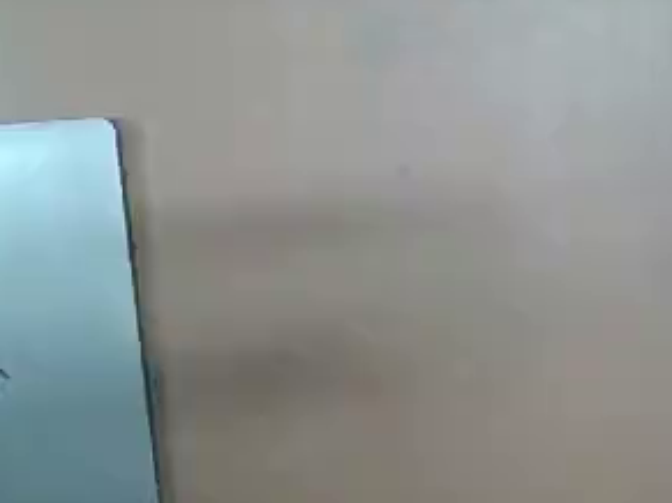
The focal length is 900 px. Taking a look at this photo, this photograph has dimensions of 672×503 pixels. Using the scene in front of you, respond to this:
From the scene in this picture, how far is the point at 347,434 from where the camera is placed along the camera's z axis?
1.895 feet

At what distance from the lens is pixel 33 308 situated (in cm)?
57.6

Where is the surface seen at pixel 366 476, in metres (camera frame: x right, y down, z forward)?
(0.020, 0.148, 0.581)

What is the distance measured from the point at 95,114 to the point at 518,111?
25.9 centimetres

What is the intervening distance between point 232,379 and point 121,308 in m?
0.083

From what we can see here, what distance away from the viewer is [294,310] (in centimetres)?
56.8

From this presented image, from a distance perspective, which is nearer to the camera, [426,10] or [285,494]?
[426,10]

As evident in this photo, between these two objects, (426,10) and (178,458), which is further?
(178,458)

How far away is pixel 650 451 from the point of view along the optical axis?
1.844 feet

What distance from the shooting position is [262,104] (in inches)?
21.68

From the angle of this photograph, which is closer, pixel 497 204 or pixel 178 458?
pixel 497 204

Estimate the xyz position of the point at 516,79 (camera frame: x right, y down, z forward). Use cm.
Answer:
(10.9, -10.3, 53.5)

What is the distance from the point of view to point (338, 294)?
564 millimetres

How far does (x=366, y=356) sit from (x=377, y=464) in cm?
7.3

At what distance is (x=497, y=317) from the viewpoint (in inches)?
21.95

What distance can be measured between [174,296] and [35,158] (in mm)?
120

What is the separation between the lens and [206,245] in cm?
56.7

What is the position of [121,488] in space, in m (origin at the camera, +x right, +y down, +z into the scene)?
(-0.140, 0.156, 0.589)

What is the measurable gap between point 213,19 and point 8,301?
0.720ft

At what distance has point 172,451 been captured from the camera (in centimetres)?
58.9

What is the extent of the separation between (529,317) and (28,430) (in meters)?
0.332
